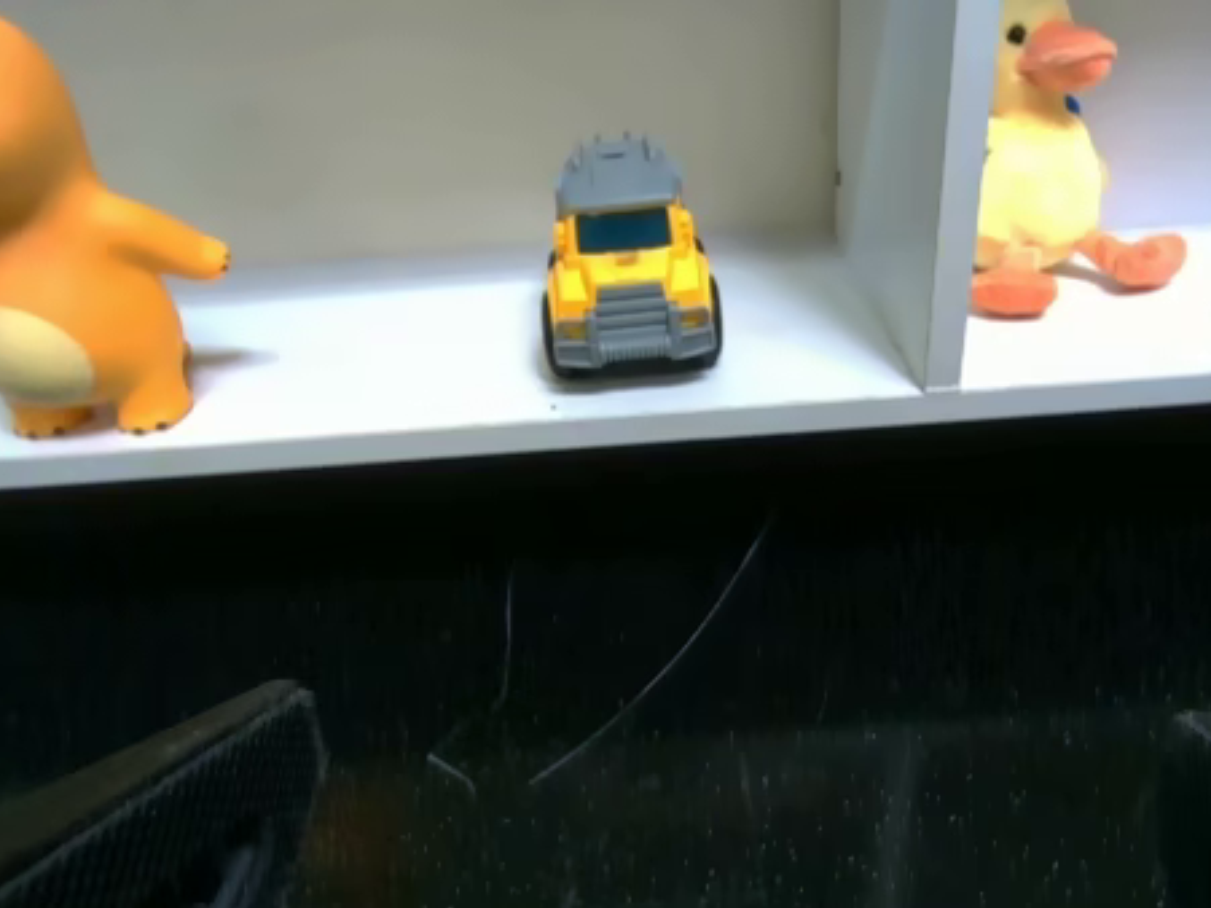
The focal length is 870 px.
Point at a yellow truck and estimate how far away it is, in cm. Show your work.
Position in the image: (635, 294)
Edge pixels: (549, 261), (702, 251)
Apparent size = √((702 − 549)² + (261 − 251)²) = 153 px
Actual size ≈ 5.5 cm
Depth = focal length × actual size / apparent size = 870 × 5.5 / 153 = 31.3 cm
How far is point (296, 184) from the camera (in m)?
0.44
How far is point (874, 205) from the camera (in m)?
0.35
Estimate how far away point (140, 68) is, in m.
0.41
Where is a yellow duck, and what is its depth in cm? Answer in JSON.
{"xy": [1045, 175], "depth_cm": 33.6}
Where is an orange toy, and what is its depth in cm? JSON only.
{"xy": [55, 253], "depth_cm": 28.2}
